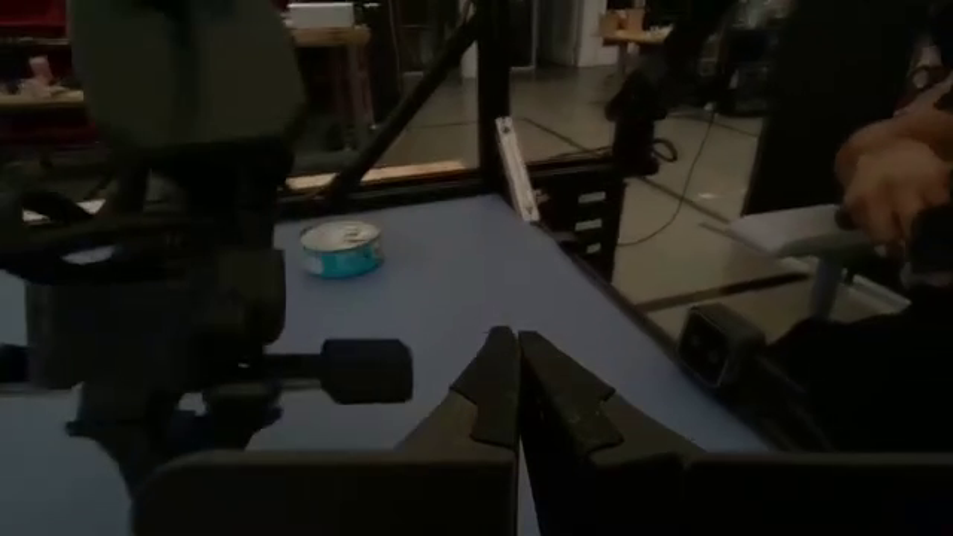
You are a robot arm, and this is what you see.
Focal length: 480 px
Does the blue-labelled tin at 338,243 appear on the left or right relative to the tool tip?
left
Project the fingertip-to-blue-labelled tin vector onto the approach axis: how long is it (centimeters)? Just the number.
37.5
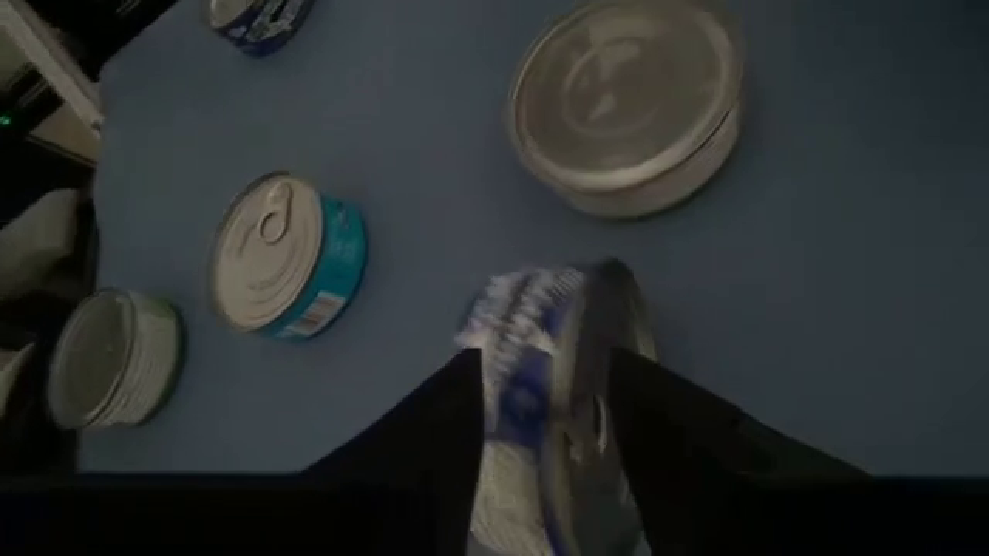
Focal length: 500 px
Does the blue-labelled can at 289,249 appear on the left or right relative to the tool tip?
left
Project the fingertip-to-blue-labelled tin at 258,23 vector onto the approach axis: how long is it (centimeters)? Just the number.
28.1
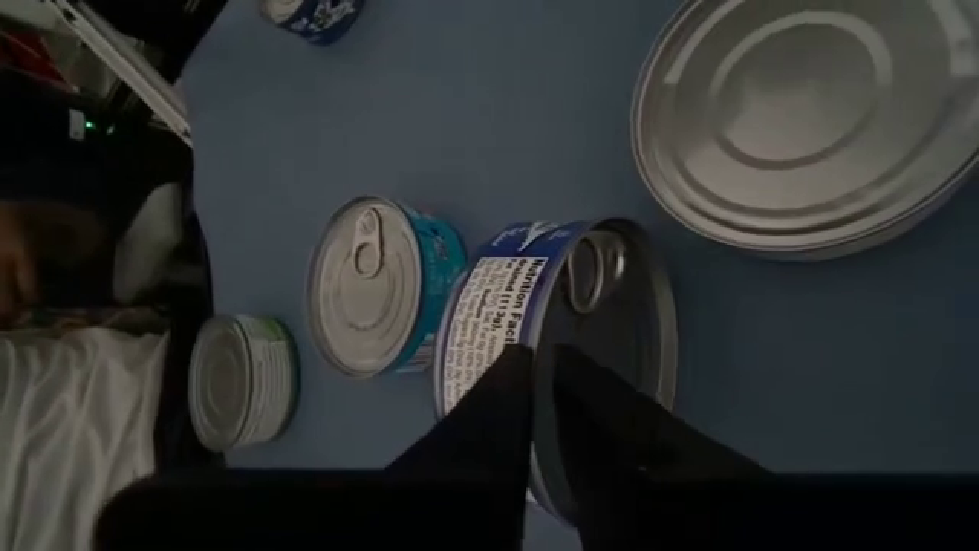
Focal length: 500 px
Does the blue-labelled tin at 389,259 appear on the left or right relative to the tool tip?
left
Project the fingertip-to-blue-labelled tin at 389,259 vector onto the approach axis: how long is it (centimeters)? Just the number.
11.7
